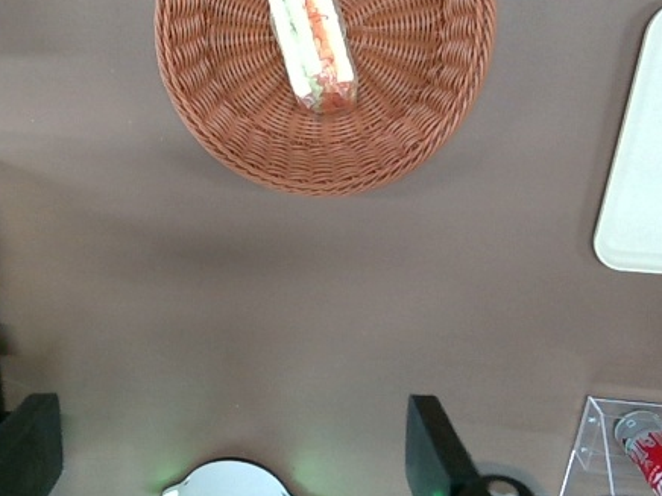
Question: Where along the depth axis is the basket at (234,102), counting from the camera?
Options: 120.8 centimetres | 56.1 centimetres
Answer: 56.1 centimetres

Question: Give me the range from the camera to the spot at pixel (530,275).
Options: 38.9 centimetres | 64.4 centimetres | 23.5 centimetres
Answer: 64.4 centimetres

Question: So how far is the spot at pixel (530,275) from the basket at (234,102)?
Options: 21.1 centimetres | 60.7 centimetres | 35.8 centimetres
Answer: 35.8 centimetres

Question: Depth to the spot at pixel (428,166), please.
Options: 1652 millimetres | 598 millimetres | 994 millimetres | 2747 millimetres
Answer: 598 millimetres

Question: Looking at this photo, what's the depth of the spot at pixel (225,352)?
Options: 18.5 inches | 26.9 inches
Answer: 26.9 inches

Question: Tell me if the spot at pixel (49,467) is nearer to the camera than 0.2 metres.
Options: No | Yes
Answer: Yes

